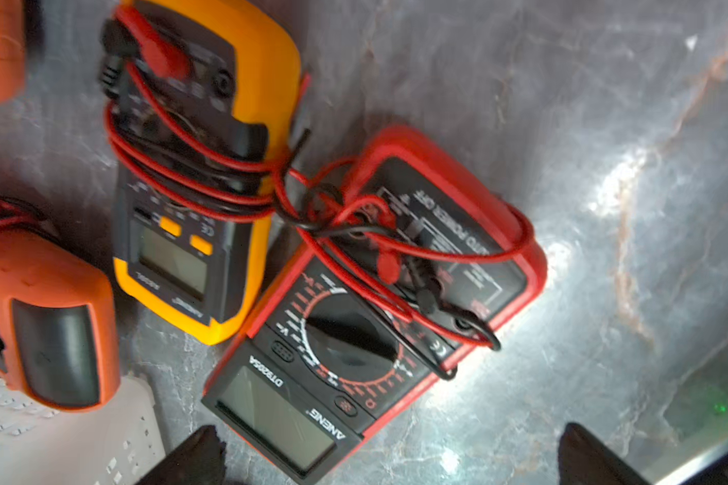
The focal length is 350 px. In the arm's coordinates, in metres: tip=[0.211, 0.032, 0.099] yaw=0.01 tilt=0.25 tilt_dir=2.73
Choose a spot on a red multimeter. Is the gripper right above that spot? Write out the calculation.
Red multimeter: pixel (367, 310)
Spot straight below the gripper: (419, 323)
Gap right in the image ≈ -0.023 m
Gap up in the image ≈ 0.003 m
Image right, in the arm's axes = (cos(yaw), sin(yaw)) = (cos(0.01), sin(0.01)) = (1.000, 0.010)
Image up, in the arm's axes = (-sin(yaw), cos(yaw)) = (-0.010, 1.000)
Move = gap right · image right + gap up · image up = -0.023 · (1.000, 0.010) + 0.003 · (-0.010, 1.000) = (-0.023, 0.003) m
Target = tip + move = (0.211, 0.032) + (-0.023, 0.003) = (0.188, 0.035) m
Distance to move = √((-0.023)² + 0.003²) = 0.023 m
Lined up (within 0.02 m)? 0.023 ≥ 0.02, so no
